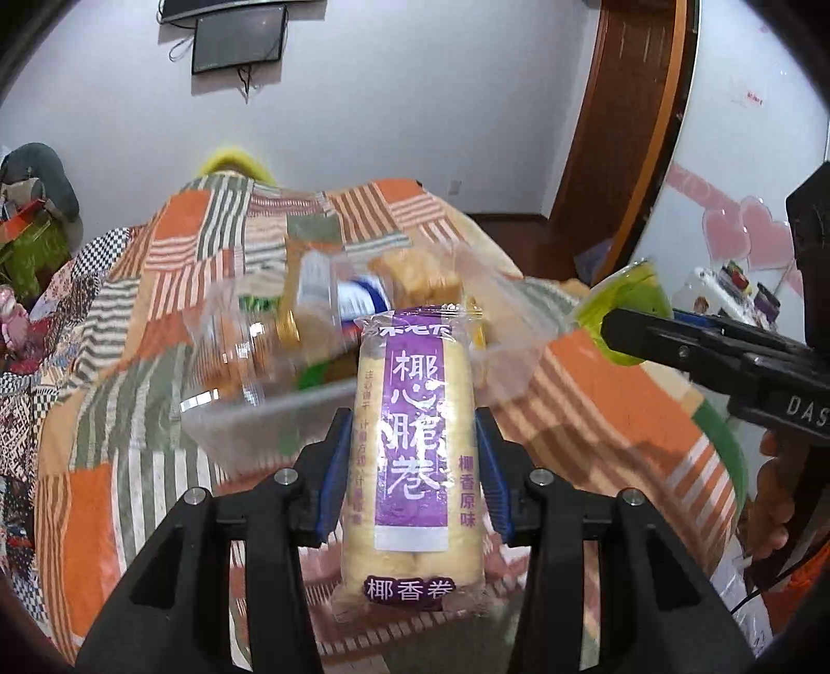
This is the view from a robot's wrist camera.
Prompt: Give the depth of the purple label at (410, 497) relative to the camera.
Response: Approximately 8.6 centimeters

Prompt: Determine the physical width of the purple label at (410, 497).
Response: Approximately 2.1 centimeters

